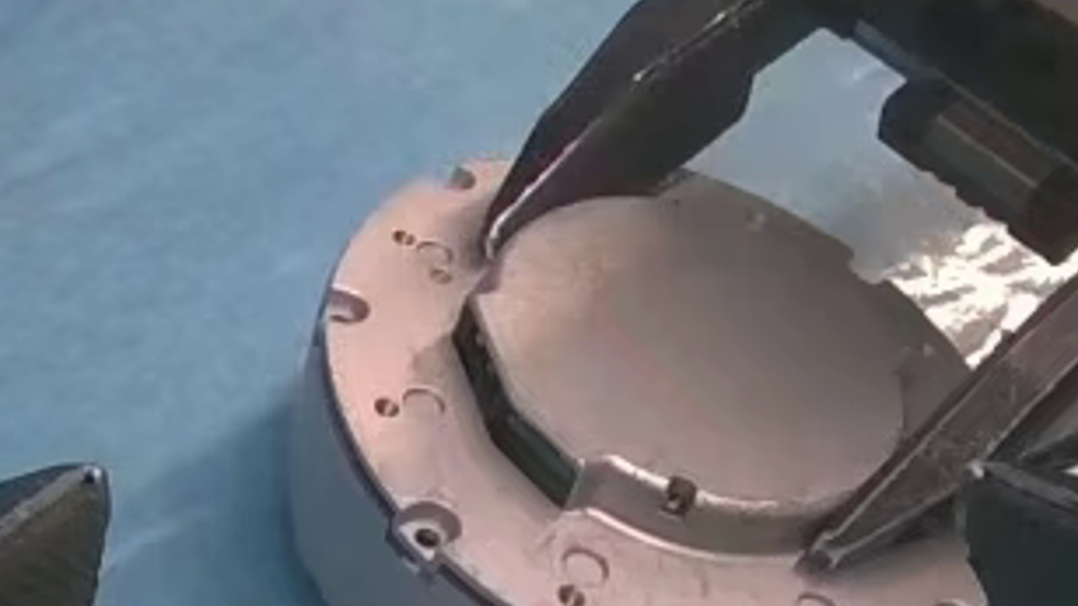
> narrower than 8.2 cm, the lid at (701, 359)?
Yes
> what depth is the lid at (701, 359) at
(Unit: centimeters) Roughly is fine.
18
